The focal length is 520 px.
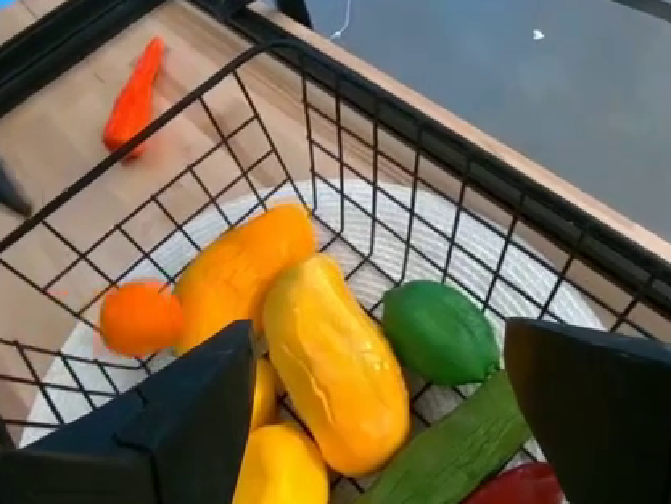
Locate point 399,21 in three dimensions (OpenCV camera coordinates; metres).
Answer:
(0.228, -0.814, 1.841)

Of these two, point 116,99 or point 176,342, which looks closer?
point 176,342

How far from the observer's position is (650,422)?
0.214 feet

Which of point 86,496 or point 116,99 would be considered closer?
point 86,496

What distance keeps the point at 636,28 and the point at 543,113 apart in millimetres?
450

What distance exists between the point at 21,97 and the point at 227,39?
0.727 feet

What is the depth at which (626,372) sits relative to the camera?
0.236ft

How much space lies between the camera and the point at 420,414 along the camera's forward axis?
29.7 cm

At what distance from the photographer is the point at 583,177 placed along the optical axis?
1.381 m

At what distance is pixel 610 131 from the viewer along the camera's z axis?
1.438m

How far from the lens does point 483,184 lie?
359 mm

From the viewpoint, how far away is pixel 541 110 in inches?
59.88

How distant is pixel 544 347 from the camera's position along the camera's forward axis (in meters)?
0.090

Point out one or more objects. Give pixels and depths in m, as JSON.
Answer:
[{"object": "produce", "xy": [333, 364], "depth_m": 0.262}]

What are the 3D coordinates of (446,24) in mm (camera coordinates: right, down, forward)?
(381, -778, 1782)

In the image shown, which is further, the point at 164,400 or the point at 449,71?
the point at 449,71

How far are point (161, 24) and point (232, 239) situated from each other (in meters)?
0.351

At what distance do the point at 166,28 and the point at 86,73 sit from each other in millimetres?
95
